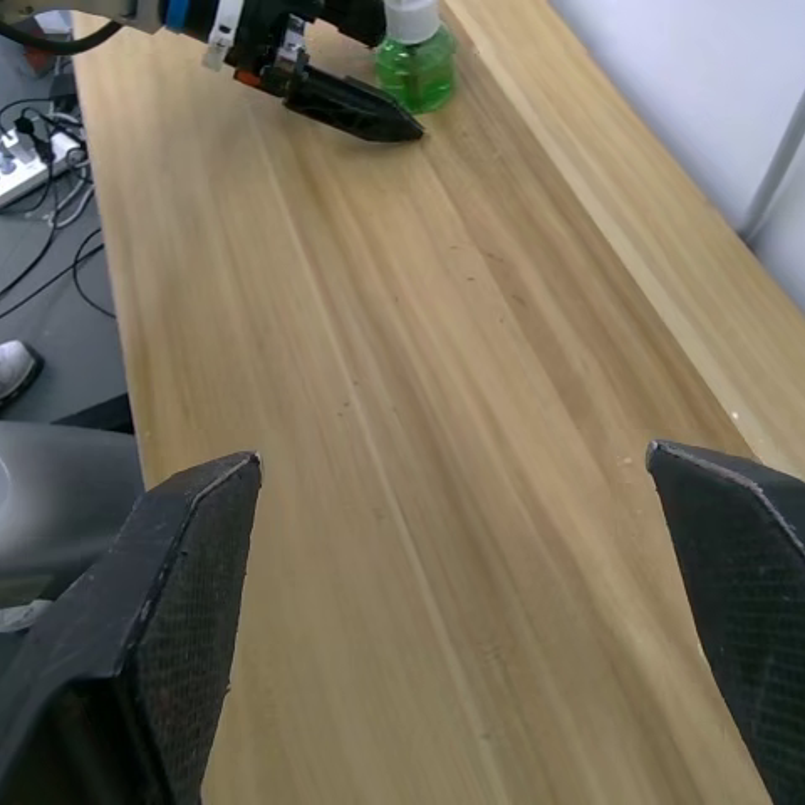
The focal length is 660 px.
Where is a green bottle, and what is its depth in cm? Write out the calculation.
Position in the image: (415, 57)
Edge pixels: (376, 57), (453, 57)
Apparent size = 453 − 376 = 77 px
Physical size ≈ 4.3 cm
Depth = focal length × physical size ÷ apparent size = 660 × 4.3 ÷ 77 = 36.9 cm
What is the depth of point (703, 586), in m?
0.09
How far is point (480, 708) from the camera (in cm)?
23.3
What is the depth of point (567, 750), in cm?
22.4
